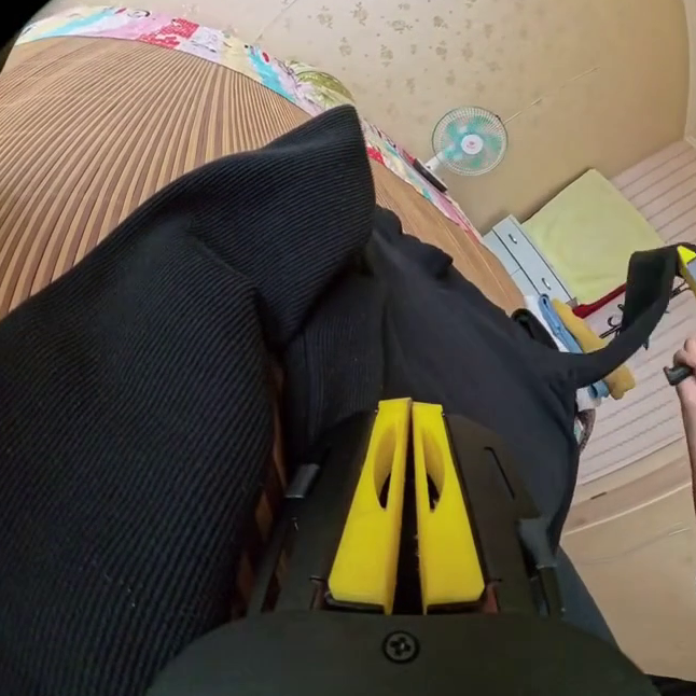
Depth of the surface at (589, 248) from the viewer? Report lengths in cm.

176

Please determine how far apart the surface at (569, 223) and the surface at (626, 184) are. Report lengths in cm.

83

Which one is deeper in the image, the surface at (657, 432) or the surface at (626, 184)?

surface at (626, 184)

